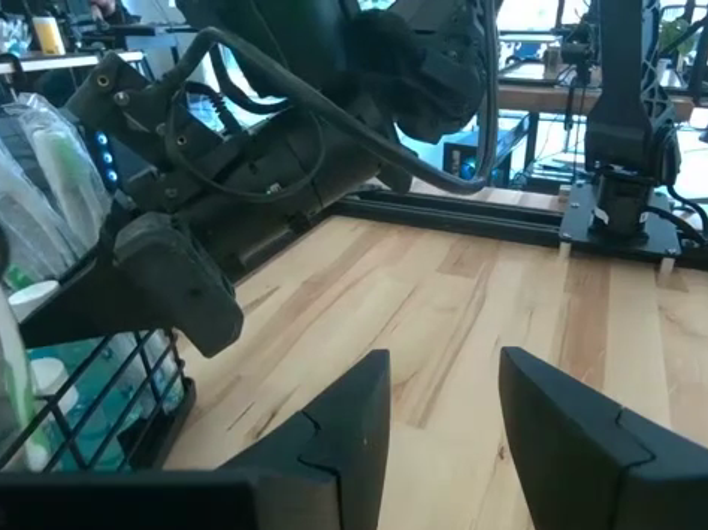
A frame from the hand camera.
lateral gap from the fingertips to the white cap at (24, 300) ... 192 mm left.
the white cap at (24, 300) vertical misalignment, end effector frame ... 35 mm down.
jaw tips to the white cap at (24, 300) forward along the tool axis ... 113 mm.
